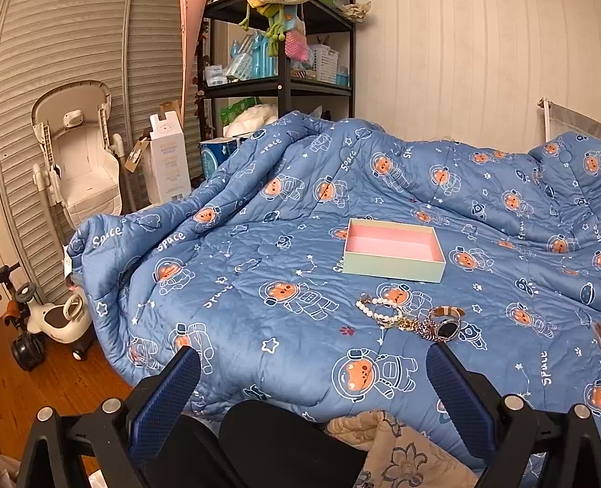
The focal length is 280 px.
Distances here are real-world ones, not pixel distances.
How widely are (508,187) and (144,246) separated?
3.351 feet

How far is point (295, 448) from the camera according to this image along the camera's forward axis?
268 millimetres

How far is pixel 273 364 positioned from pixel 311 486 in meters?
0.171

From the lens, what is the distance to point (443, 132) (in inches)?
54.54

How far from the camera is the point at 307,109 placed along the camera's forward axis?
1.738 meters

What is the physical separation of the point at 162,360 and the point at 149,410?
16.55 inches

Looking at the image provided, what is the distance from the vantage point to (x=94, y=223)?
46.3 centimetres

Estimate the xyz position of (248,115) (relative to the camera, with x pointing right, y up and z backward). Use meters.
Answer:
(-0.219, 0.535, -1.062)

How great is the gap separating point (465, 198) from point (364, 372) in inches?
25.68

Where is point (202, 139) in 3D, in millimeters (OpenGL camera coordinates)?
(-474, 509, -1237)

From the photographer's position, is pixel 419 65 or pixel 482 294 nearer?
pixel 482 294

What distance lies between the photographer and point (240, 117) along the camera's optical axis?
1072 millimetres

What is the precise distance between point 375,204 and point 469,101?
110.0cm

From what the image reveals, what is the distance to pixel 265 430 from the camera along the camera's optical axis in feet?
0.958

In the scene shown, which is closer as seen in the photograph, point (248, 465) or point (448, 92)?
point (248, 465)

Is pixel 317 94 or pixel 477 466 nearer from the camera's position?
pixel 477 466

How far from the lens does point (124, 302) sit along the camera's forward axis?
0.478 m

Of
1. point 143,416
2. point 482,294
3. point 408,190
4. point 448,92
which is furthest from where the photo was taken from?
point 448,92

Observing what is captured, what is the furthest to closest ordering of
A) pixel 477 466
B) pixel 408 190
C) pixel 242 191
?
1. pixel 408 190
2. pixel 242 191
3. pixel 477 466

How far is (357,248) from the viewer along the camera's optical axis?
2.019ft

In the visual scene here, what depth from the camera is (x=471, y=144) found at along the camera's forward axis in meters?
1.321

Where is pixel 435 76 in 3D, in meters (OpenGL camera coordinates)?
(0.752, 0.983, -1.257)

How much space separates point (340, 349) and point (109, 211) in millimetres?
1382
